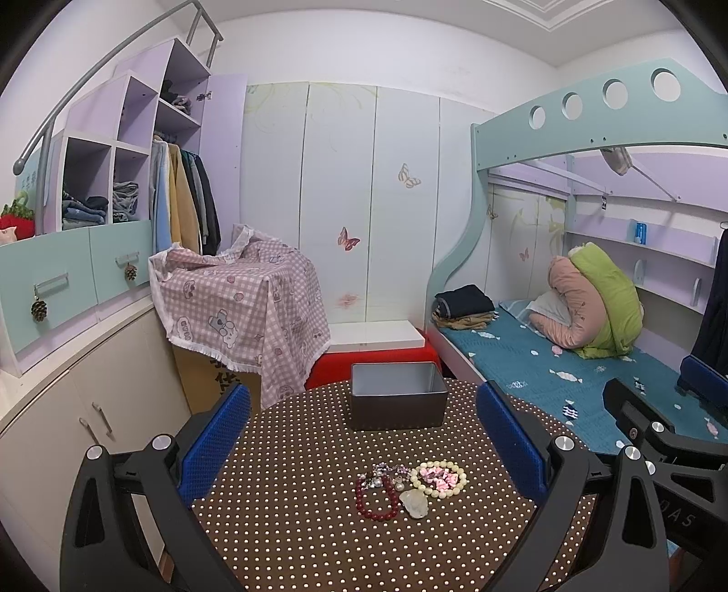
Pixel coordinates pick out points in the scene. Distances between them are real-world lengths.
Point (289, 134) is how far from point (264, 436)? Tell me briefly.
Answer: Roughly 1554 millimeters in a straight line.
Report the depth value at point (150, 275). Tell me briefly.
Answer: Looks like 775 millimeters.
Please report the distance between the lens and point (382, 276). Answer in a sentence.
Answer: The depth is 1691 millimeters.
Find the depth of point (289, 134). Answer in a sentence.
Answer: It's 1357 millimeters away.
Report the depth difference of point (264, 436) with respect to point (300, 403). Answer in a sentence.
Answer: That's about -88 millimeters.
